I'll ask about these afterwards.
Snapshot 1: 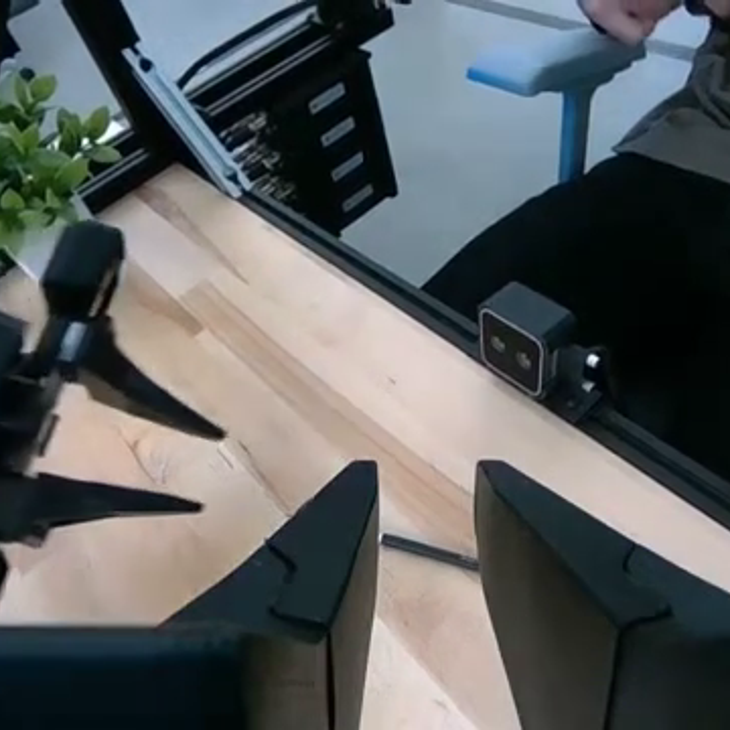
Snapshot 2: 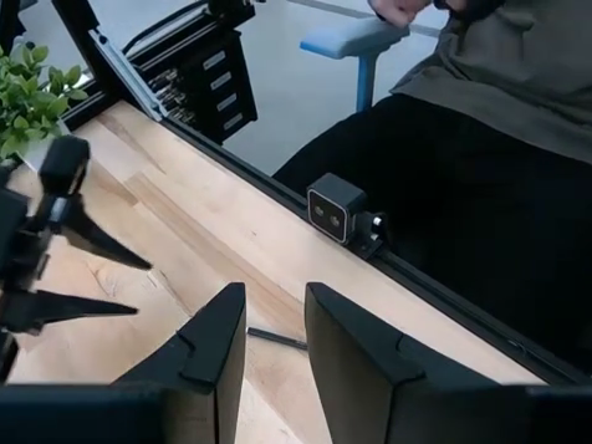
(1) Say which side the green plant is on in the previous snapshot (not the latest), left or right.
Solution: Left.
